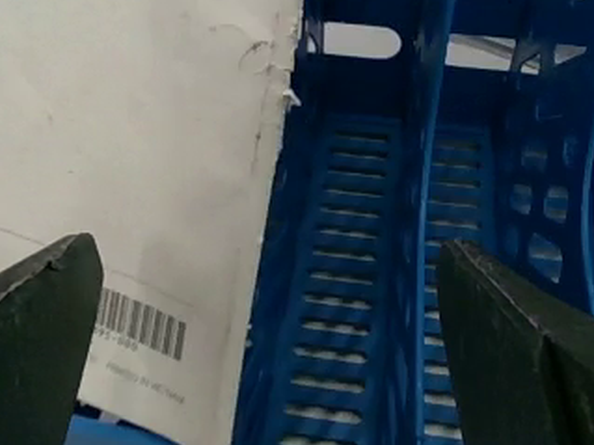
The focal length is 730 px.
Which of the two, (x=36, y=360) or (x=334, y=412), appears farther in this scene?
(x=334, y=412)

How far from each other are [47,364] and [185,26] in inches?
2.89

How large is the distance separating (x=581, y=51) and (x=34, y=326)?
0.681ft

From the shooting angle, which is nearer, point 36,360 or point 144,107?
point 36,360

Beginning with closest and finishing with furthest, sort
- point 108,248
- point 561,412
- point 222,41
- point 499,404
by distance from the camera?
point 561,412 < point 499,404 < point 222,41 < point 108,248

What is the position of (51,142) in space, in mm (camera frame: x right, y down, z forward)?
(-59, -19, 174)

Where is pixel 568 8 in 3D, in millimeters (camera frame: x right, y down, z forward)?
(102, -80, 268)

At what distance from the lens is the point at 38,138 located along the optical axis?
6.90 inches

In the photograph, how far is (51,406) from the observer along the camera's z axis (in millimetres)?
127

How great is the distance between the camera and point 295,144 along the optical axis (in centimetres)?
37.7

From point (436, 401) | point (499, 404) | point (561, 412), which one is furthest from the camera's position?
point (436, 401)

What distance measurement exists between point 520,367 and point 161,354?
9.7 centimetres

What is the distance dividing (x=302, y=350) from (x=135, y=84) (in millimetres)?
198

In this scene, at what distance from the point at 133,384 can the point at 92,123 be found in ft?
0.206

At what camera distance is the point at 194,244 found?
162mm

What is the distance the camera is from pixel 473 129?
389 mm

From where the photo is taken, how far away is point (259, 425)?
0.308 m

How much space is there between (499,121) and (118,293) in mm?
255

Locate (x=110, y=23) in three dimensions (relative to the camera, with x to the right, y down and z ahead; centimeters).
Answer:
(-4.2, -4.5, 16.1)

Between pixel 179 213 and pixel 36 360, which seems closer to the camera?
pixel 36 360

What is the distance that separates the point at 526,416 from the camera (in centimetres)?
9.5

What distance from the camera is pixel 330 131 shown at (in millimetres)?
404

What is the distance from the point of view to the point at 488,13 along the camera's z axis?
33.6 cm
